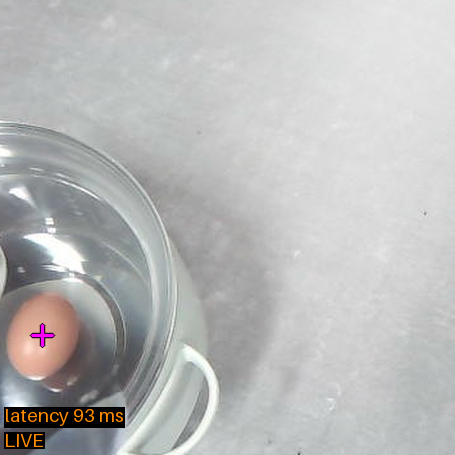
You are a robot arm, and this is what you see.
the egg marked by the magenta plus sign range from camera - 383 millimetres
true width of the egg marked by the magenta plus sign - 46 millimetres
